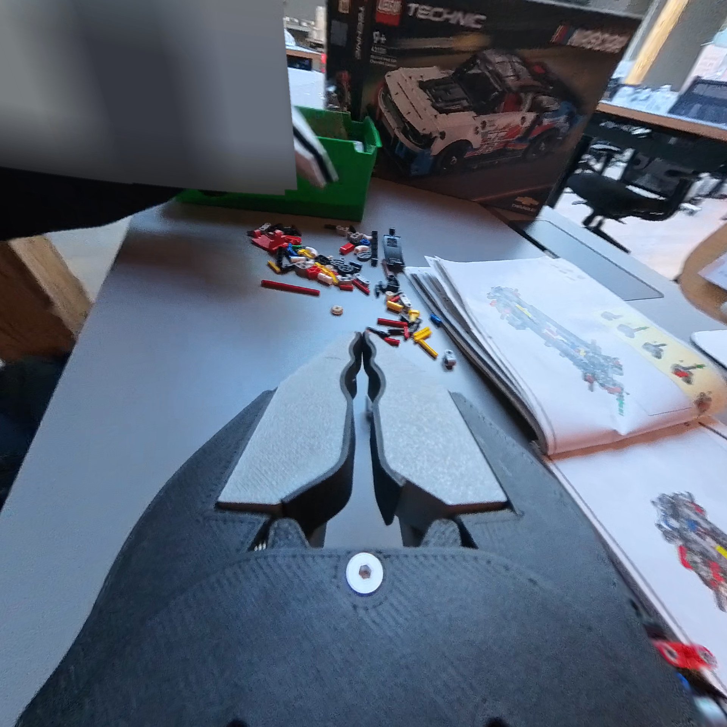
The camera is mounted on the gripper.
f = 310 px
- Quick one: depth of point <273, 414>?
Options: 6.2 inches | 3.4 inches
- 3.4 inches
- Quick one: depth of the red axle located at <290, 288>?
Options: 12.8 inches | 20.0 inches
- 12.8 inches
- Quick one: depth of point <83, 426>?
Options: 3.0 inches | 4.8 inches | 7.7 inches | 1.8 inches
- 7.7 inches
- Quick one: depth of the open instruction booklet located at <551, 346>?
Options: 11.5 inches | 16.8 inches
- 11.5 inches
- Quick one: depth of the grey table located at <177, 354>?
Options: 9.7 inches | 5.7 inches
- 9.7 inches
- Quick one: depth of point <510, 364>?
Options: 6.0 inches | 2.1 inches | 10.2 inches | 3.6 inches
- 10.2 inches
